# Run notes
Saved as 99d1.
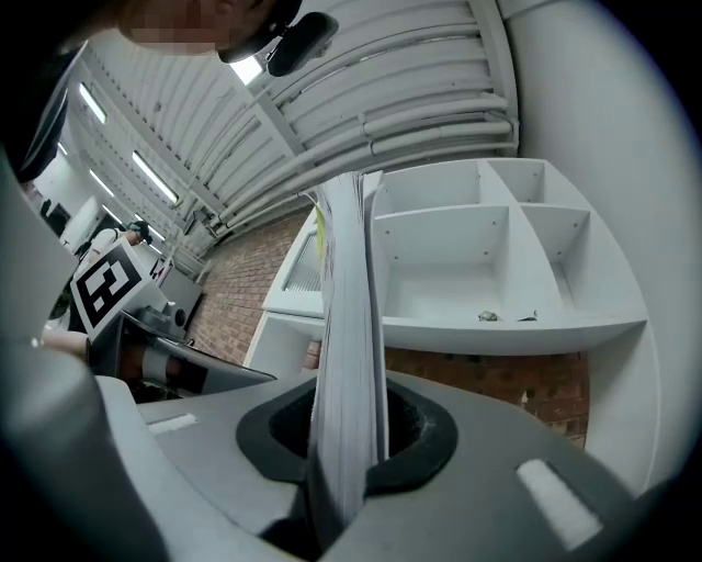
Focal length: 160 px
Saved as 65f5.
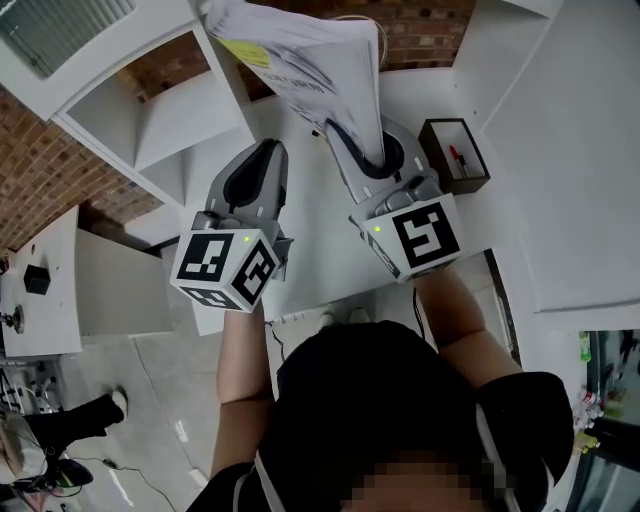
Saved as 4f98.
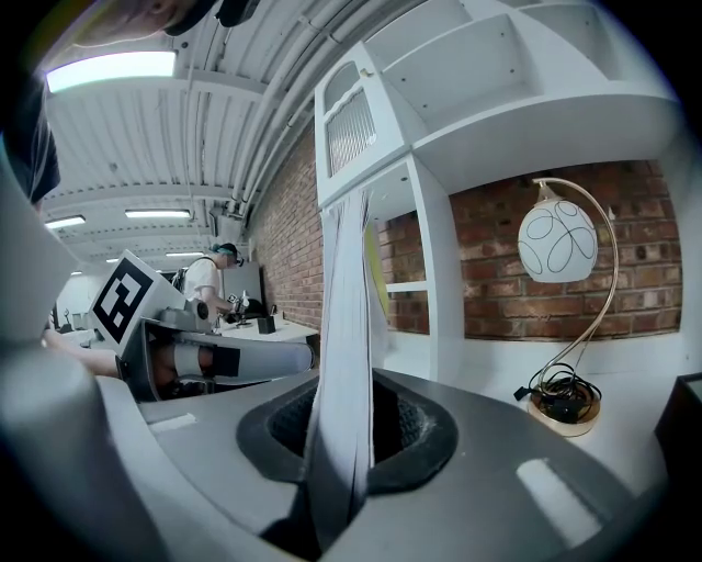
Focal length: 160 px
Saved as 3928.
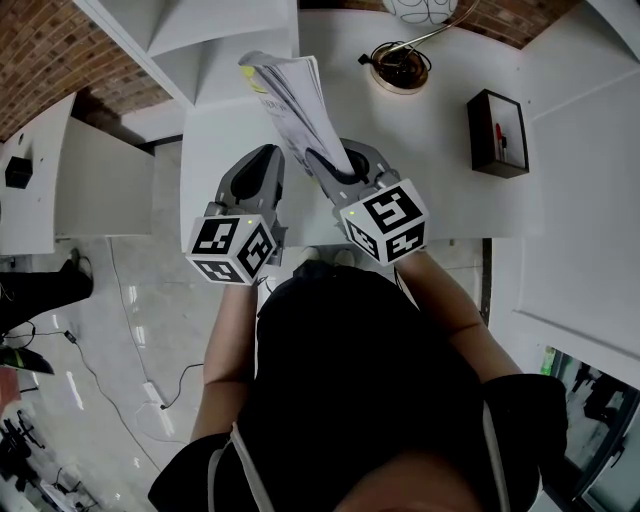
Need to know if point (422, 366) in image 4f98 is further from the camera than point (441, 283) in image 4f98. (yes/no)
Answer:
Yes
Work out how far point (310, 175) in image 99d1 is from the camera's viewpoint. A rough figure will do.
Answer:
It's about 133 cm away.
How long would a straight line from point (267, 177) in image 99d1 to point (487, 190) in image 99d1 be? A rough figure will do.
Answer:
roughly 180 cm
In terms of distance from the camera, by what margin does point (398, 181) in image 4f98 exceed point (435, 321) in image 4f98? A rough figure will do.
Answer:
My estimate is 8 cm.
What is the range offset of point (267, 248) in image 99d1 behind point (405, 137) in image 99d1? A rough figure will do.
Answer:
Something like 59 cm.
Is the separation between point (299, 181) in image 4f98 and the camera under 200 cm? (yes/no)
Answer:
Yes
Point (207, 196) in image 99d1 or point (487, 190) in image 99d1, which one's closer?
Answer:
Point (487, 190) in image 99d1 is in front.
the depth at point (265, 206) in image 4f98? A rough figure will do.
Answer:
I'd say 212 cm.
